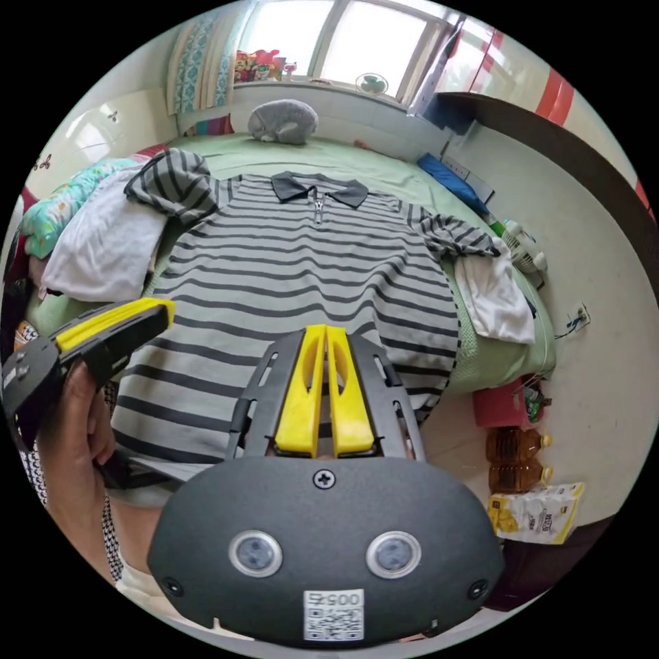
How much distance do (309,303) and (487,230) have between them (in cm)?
95.8

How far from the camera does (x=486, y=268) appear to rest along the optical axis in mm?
340

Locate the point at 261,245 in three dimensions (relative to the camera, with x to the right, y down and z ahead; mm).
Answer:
(-122, -155, 300)

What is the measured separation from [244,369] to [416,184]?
100.3cm

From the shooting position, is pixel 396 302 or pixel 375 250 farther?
pixel 375 250

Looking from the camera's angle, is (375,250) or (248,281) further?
(375,250)

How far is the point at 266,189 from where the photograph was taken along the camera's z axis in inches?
15.01

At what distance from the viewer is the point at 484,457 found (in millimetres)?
637

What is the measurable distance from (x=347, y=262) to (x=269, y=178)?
382 mm

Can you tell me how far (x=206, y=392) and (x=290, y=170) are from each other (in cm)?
65.2

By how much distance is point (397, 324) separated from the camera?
26.1 centimetres

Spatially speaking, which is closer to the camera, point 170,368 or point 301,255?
point 170,368

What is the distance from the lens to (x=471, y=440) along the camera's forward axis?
669 millimetres

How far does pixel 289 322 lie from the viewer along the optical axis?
246mm

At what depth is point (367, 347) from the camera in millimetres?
100

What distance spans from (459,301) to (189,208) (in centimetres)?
55.5

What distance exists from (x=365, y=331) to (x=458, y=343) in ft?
0.58

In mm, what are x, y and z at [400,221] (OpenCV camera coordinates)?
(163, -270, 393)

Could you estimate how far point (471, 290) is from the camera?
0.34 meters

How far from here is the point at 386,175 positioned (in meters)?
0.64

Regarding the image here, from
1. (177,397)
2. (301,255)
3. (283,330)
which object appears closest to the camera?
(177,397)

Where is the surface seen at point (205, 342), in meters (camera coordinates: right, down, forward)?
(-0.153, 0.010, 0.202)

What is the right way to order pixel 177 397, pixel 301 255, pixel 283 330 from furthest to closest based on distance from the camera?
pixel 301 255 → pixel 283 330 → pixel 177 397
